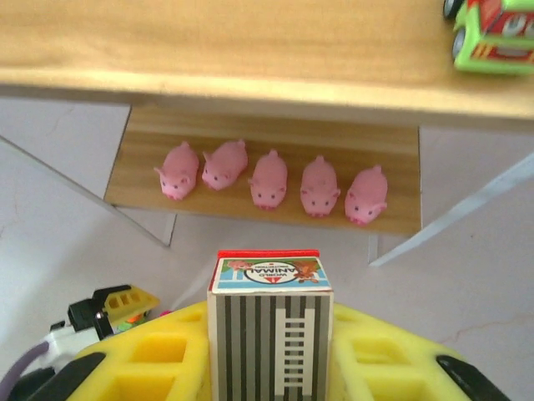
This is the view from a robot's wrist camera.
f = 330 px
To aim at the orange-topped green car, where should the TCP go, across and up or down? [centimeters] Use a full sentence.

You point straight at the orange-topped green car after moving 7.8 cm right and 7.1 cm up.

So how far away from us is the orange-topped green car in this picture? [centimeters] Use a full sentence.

The distance from the camera to the orange-topped green car is 11.4 cm.

